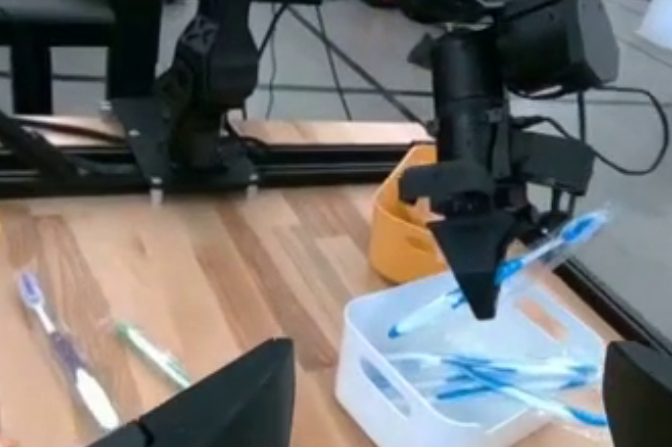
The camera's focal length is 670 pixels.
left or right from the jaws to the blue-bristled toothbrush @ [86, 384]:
left
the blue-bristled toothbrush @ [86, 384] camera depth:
472 mm
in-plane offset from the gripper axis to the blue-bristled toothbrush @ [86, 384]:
left: 227 mm; down: 198 mm
